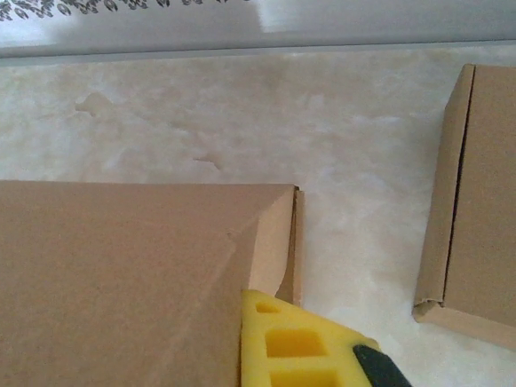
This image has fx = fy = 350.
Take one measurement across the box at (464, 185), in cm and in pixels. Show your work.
Actual size ≈ 16.1 cm
Endpoints: (464, 67), (464, 333)
Size in pixels = 333 - 67 = 266 px
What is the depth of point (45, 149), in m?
0.354
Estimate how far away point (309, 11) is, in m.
0.313
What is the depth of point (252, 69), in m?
0.327
